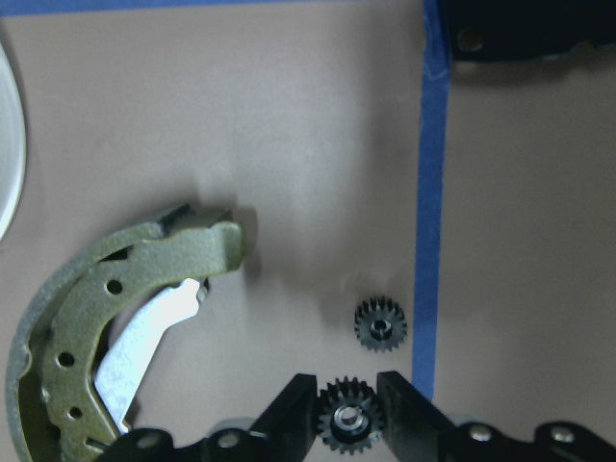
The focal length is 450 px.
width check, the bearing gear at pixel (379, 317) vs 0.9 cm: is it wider yep
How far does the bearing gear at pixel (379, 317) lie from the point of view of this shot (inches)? Somewhere near 7.3 in.
